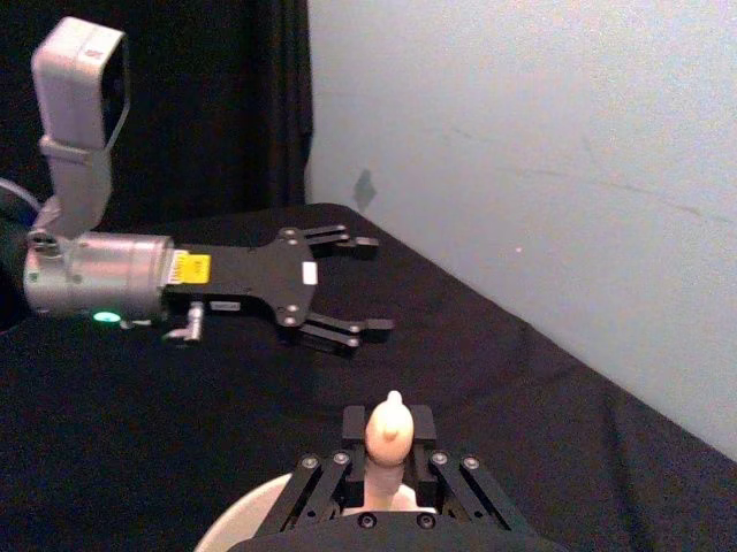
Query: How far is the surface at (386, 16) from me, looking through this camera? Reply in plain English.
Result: Depth: 62.2cm.
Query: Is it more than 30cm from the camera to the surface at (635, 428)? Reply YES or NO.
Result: YES
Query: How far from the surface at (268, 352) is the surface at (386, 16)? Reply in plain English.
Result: Best guess: 48.6cm.
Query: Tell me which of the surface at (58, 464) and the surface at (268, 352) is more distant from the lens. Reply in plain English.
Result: The surface at (268, 352).
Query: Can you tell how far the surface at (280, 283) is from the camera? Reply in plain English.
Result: About 30.0cm.
